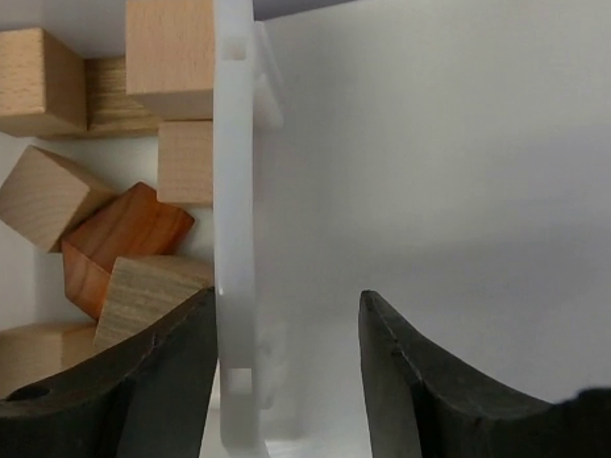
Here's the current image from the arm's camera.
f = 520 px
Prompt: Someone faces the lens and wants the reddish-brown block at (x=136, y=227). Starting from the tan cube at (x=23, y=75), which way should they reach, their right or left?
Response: left

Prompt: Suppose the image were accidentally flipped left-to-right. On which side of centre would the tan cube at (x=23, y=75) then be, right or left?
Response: right

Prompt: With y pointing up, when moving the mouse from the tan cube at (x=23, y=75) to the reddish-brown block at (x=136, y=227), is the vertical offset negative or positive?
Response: negative

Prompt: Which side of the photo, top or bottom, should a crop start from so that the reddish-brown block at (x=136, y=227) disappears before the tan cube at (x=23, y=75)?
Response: bottom

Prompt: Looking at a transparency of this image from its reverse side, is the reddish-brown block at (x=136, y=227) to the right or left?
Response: right

